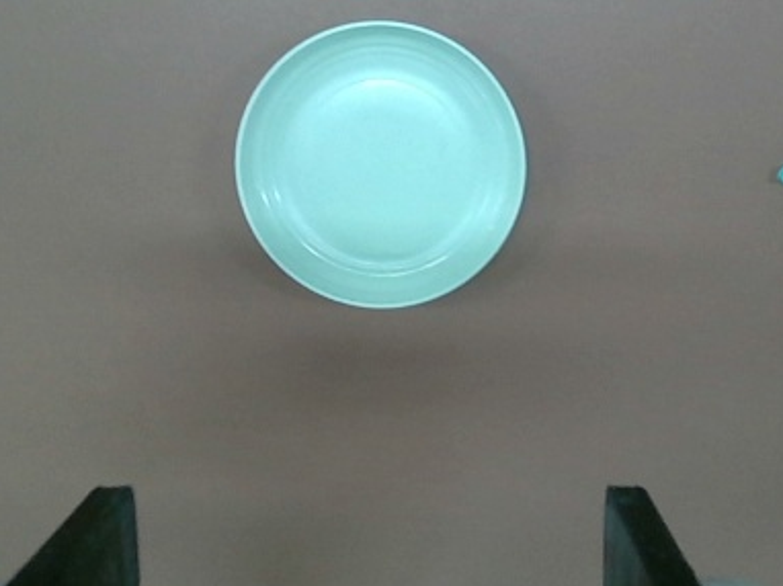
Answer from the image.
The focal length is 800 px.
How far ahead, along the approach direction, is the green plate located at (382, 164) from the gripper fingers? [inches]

~15.9 inches

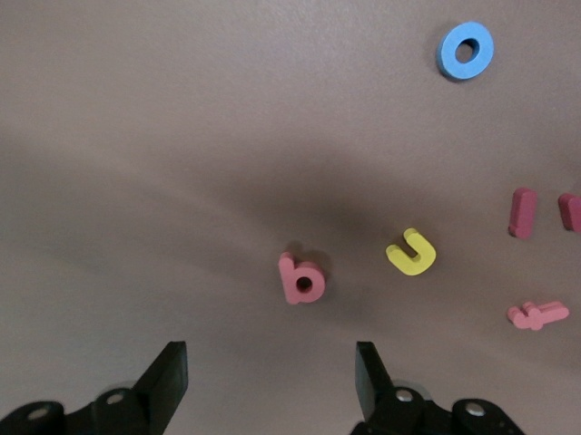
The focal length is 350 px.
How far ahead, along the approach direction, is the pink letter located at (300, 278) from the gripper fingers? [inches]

~2.1 inches

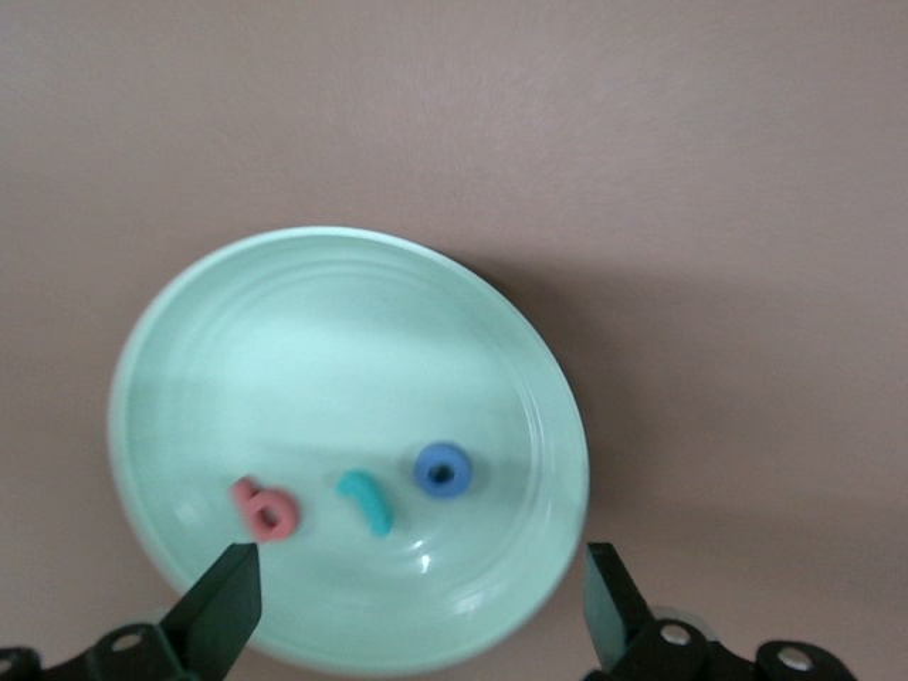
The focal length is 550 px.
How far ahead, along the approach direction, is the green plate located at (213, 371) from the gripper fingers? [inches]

~3.0 inches

